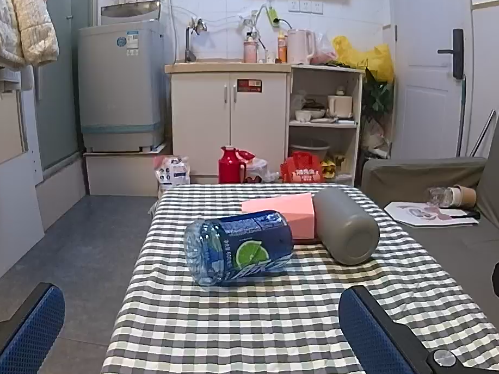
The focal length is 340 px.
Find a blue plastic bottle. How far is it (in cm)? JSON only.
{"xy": [226, 250], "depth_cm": 33.7}
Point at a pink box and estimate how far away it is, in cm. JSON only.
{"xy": [295, 208], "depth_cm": 42.7}
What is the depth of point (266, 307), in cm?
32.2
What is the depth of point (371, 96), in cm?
195.6
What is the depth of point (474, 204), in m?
0.971
